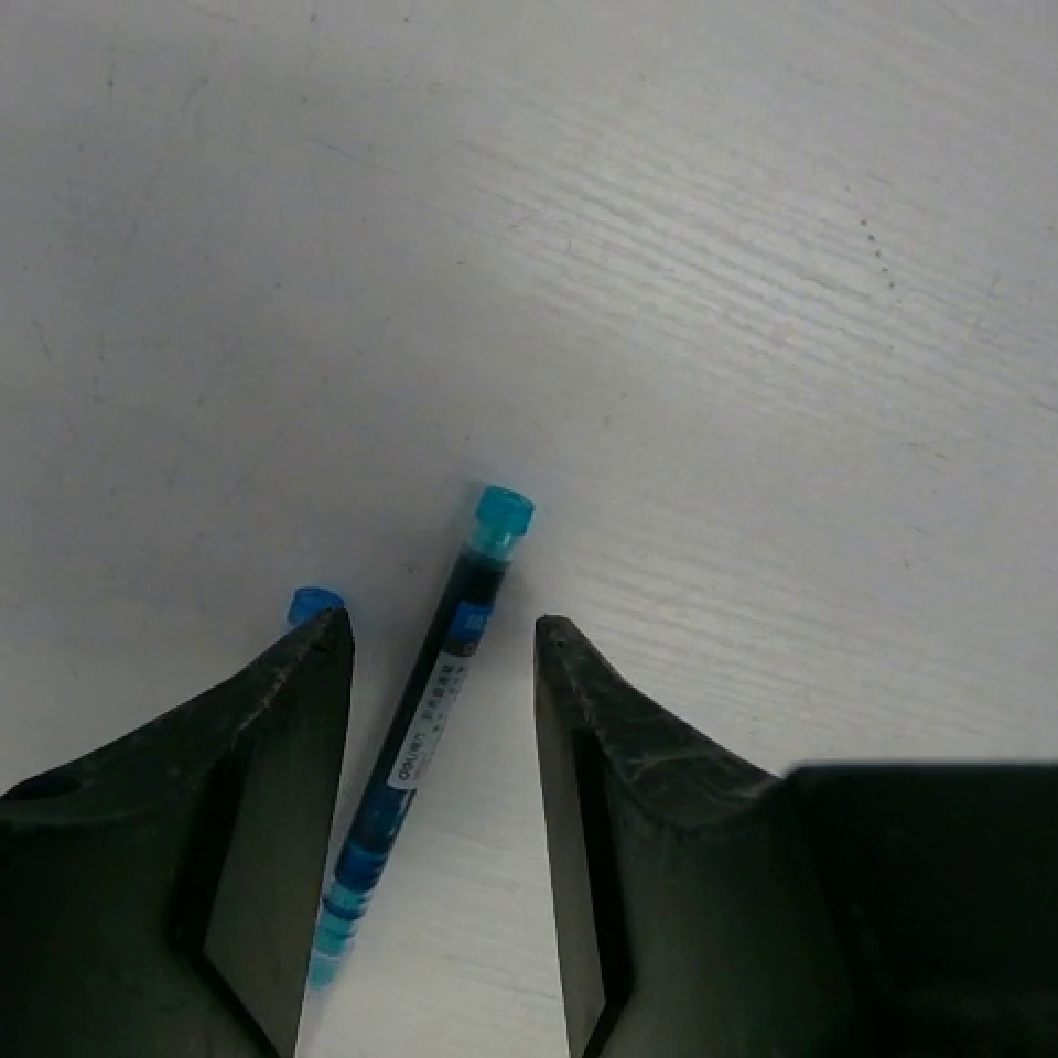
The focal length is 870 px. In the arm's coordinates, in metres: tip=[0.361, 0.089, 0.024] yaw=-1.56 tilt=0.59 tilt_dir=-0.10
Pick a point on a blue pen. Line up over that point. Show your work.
Blue pen: at (503, 512)
Where the gripper would land: (438, 621)
Error right in the image ≈ 0.011 m
Error up in the image ≈ 0.021 m
Image right, in the arm's axes = (cos(yaw), sin(yaw)) = (cos(-1.56), sin(-1.56)) = (0.011, -1.000)
Image up, in the arm's axes = (-sin(yaw), cos(yaw)) = (1.000, 0.011)
Move = error right × image right + error up × image up = 0.011 × (0.011, -1.000) + 0.021 × (1.000, 0.011) = (0.021, -0.011) m
Target = tip + move = (0.361, 0.089) + (0.021, -0.011) = (0.382, 0.078) m
Length of the move = √(0.021² + (-0.011)²) = 0.024 m
Lined up before moving (within 0.02 m)? 0.024 ≥ 0.02, so no
